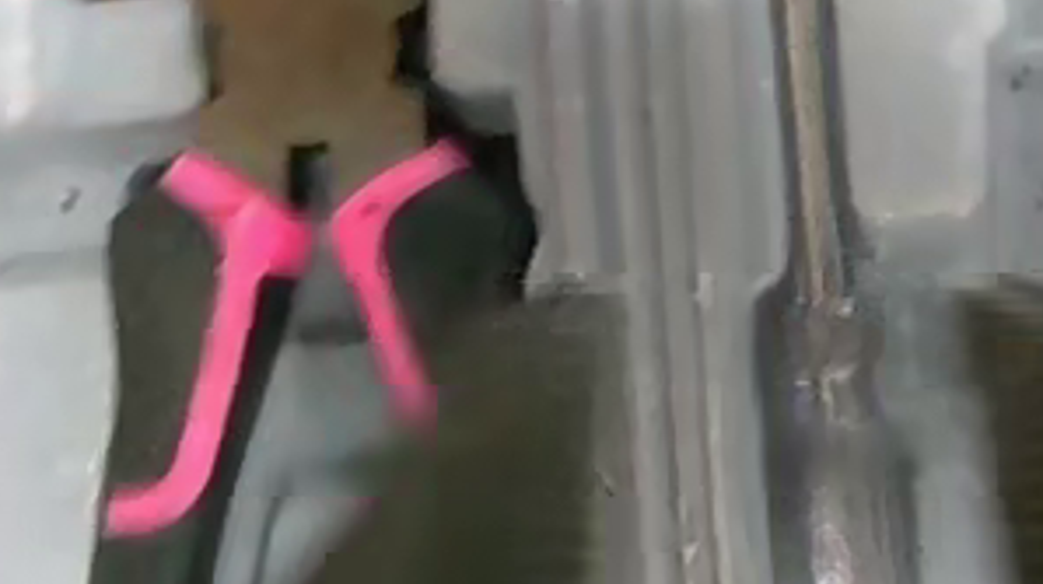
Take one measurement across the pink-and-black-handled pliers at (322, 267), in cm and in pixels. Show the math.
True size ≈ 4.3 cm
Opposite edges: (119, 213), (473, 308)
Apparent size = √((473 - 119)² + (308 - 213)²) = 367 px
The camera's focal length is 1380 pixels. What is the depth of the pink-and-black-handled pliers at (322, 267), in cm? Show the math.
Distance = focal length · true size / apparent size = 1380 · 4.3 / 367 = 16.2 cm
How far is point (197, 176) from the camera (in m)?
0.158
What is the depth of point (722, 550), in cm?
15.3
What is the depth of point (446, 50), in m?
0.160
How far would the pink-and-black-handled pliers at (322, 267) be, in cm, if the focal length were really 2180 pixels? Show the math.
Distance = focal length · true size / apparent size = 2180 · 4.3 / 367 = 25.5 cm
